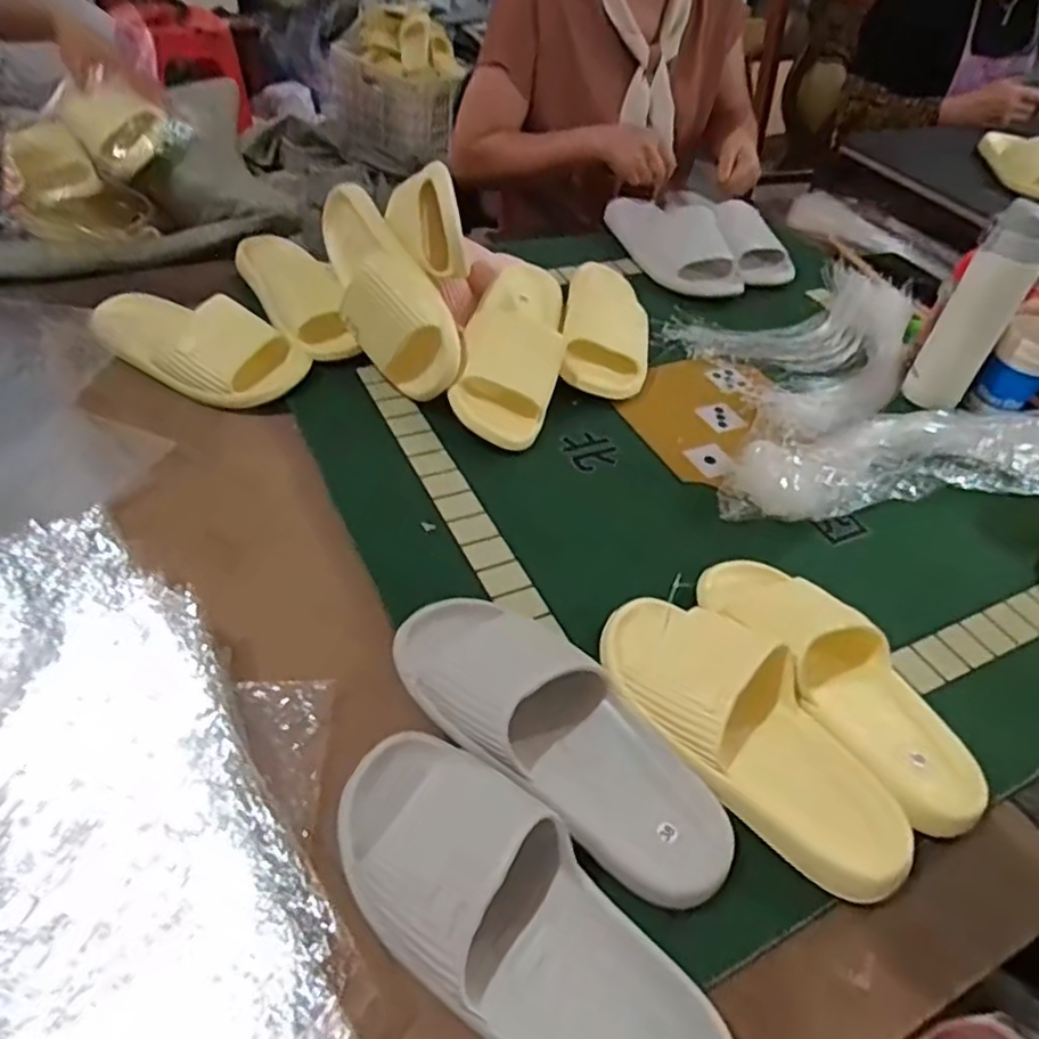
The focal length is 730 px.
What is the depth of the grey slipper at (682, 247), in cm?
104.4
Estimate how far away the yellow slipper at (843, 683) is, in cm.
54.9
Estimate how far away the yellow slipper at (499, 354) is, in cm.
79.3
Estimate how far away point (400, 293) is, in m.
0.710
